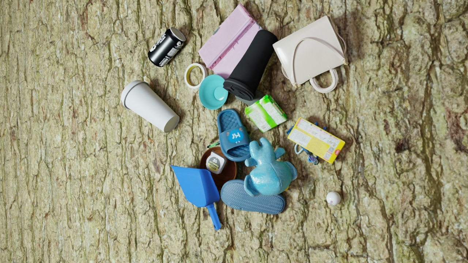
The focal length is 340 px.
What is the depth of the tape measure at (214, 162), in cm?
111.8
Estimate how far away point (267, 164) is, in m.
0.983
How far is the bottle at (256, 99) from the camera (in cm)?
110.2
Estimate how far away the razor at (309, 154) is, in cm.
102.4
